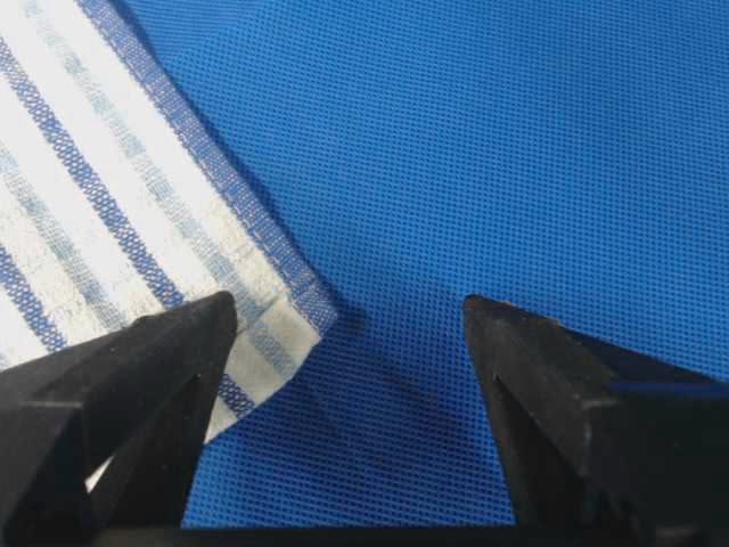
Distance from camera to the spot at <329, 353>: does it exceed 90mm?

yep

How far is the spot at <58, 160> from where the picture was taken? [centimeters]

18cm

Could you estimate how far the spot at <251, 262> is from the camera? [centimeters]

18cm

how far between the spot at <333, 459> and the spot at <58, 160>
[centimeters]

10cm

